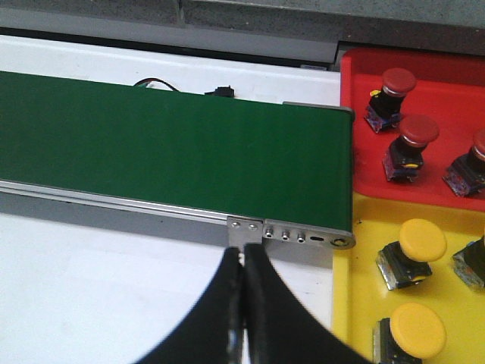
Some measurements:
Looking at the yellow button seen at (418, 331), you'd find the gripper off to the left in this shot.
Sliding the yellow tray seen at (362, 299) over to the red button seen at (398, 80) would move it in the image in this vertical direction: up.
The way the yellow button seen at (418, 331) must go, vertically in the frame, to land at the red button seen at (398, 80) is up.
